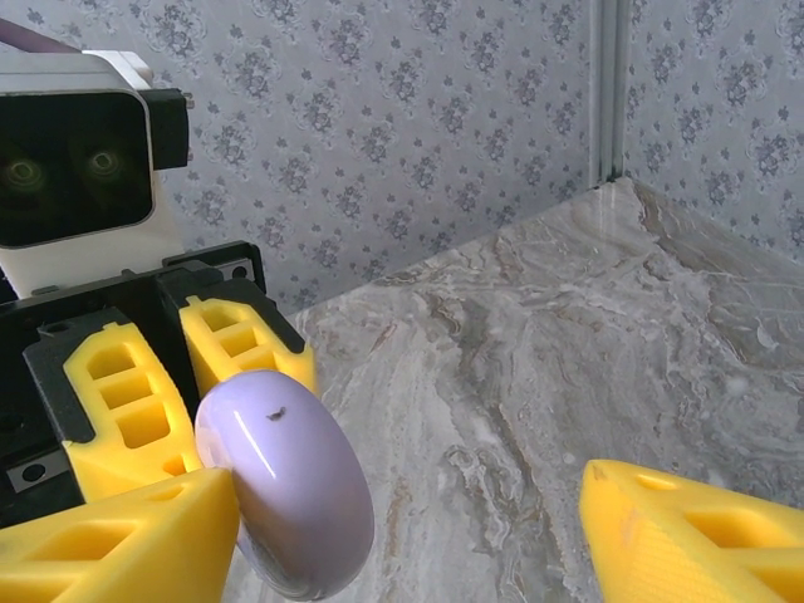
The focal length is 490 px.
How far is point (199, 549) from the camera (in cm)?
7.9
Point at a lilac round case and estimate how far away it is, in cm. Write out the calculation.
Location: (305, 537)
Edges: (238, 504), (355, 454)
Size in the image = sqrt((355 - 238)**2 + (504 - 454)**2) = 127 px
True size ~ 2.4 cm
Distance from the camera = focal length * true size / size in the image = 490 * 2.4 / 127 = 9.3 cm
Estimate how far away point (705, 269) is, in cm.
56.6
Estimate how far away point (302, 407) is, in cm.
9.6
